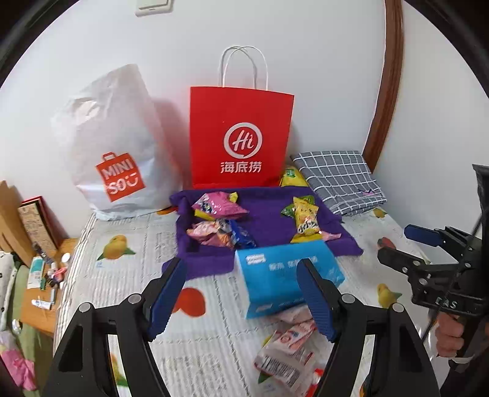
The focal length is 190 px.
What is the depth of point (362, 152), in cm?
64.6
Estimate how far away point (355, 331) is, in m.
0.05
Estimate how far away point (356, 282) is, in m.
0.29
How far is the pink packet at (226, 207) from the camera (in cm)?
38.0
